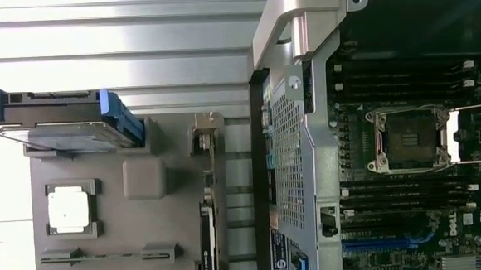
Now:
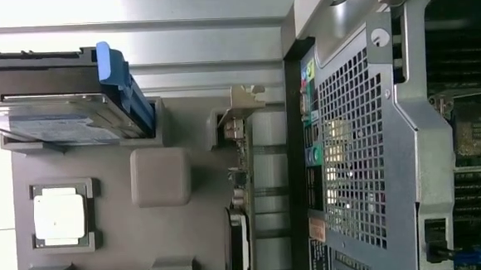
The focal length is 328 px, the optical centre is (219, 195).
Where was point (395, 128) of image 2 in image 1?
[305, 145]
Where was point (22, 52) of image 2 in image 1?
[49, 94]
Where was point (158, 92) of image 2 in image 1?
[150, 109]
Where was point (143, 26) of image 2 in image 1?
[136, 55]
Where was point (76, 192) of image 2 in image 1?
[82, 190]
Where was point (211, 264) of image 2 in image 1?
[191, 249]
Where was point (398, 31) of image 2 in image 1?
[310, 76]
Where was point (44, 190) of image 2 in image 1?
[56, 189]
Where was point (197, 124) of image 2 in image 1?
[180, 135]
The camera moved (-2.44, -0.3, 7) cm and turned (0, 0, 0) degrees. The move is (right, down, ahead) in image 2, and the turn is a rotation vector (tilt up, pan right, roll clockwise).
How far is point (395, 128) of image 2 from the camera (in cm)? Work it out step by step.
Same point in image 1: (305, 145)
Lens distortion: small
Without the rotation = (305, 145) rotated by (0, 0, 0) degrees = (305, 145)
Parallax in x = 305 - 395 = -90 px
Pixels from centre = 305 - 219 = 86 px
Depth = (focal length × move right - pixels from centre × move ahead) / parallax = (328 × (-2.44) - 86 × 7) / (-90) = (-800.32 - 602) / (-90) = -1402.32 / (-90) = 15.6 cm
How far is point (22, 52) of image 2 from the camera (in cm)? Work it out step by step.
Same point in image 1: (49, 94)
Lens distortion: small
Without the rotation = (49, 94) rotated by (0, 0, 0) degrees = (49, 94)
Parallax in y = 94 - 52 = 42 px
Pixels from centre = 94 - 195 = -101 px
Depth = (focal length × move down - pixels from centre × move ahead) / parallax = (328 × (-0.3) - (-101) × 7) / 42 = (-98.4 - (-707)) / 42 = 608.6 / 42 = 14.5 cm
